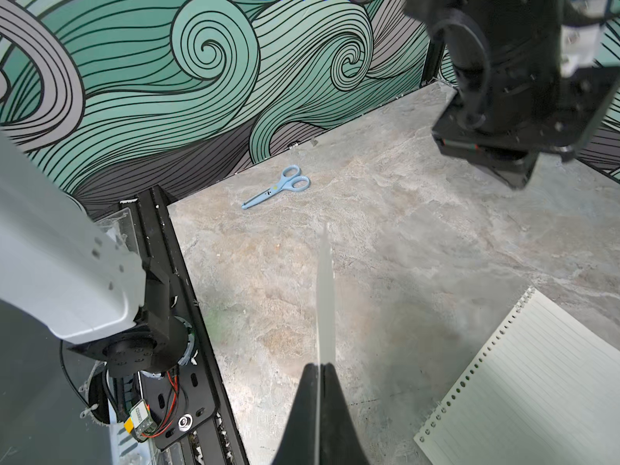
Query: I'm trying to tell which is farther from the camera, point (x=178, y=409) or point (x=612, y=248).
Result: Point (x=612, y=248)
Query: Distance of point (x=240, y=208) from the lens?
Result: 48.7 cm
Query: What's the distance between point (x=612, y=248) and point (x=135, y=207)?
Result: 81.5 cm
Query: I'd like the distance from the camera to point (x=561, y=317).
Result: 35.0 cm
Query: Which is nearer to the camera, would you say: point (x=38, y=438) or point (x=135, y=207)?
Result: Point (x=38, y=438)
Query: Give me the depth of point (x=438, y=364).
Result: 32.7 cm
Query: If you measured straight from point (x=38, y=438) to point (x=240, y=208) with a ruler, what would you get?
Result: 36.7 cm
